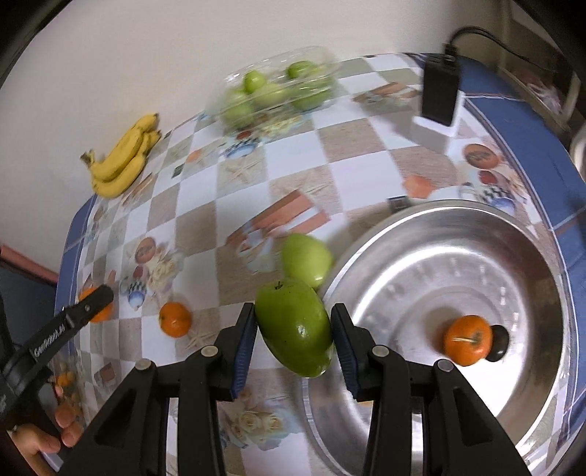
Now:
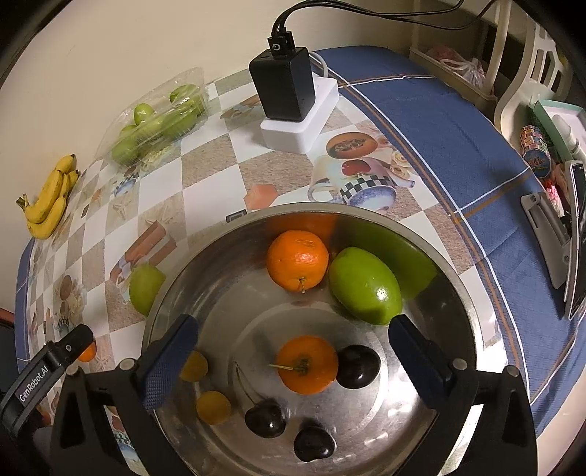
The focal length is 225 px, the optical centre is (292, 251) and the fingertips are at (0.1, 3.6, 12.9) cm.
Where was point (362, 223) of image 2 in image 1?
[509, 228]
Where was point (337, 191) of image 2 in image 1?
[477, 195]
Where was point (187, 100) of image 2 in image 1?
[323, 78]
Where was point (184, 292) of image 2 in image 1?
[364, 267]
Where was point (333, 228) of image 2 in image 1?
[489, 228]
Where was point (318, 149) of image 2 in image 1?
[456, 154]
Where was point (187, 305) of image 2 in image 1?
[362, 280]
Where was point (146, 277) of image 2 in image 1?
[317, 246]
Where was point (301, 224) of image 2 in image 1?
[469, 220]
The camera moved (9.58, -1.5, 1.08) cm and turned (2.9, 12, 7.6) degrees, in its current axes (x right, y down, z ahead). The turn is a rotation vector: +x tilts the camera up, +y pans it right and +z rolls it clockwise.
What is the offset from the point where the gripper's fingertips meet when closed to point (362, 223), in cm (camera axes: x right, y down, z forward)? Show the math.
In image 1: (509, 228)
Lens distortion: too large to triangulate
Depth by eye ≈ 13.7 cm
Right of the camera ≈ 4.4 cm
Down from the camera ≈ -1.8 cm
Offset = (right, down, depth) - fingertips = (4.4, -1.8, 13.7) - (0.1, 3.6, 12.9) = (4.3, -5.4, 0.8) cm
If I closed now, would that point be between the fingertips? no
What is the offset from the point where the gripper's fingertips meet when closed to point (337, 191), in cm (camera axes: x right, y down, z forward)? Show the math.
In image 1: (477, 195)
Lens distortion: too large to triangulate
Depth by eye ≈ 18.1 cm
Right of the camera ≈ 3.8 cm
Down from the camera ≈ -5.1 cm
Offset = (right, down, depth) - fingertips = (3.8, -5.1, 18.1) - (0.1, 3.6, 12.9) = (3.7, -8.7, 5.2) cm
If I closed now, would that point be between the fingertips? no
